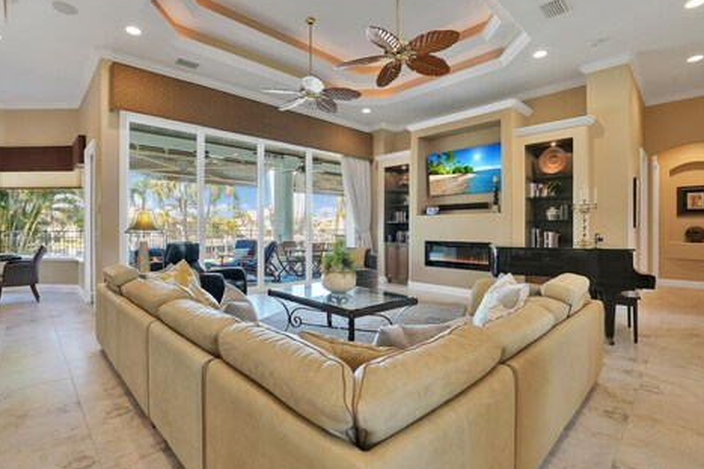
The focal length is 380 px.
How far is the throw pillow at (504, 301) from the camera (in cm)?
233.0
